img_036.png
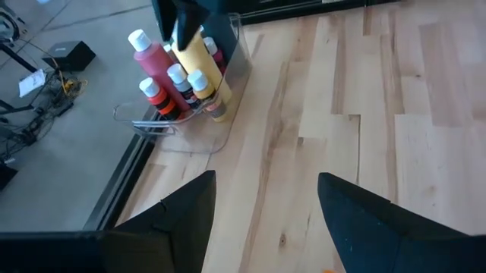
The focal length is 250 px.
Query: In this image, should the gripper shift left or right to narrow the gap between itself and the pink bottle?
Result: left
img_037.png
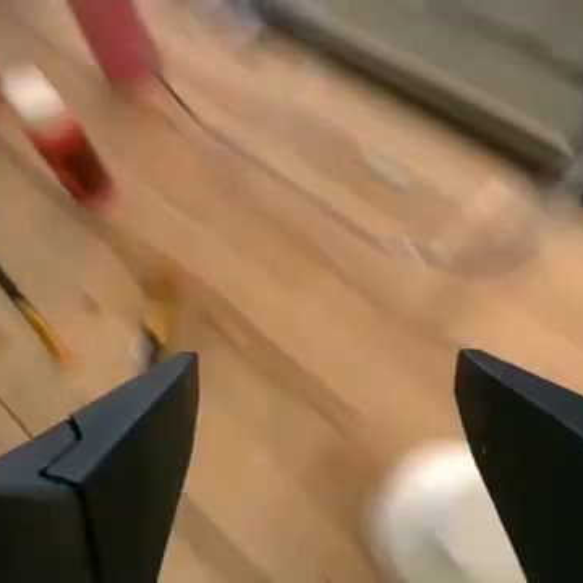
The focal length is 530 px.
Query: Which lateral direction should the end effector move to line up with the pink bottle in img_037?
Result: left
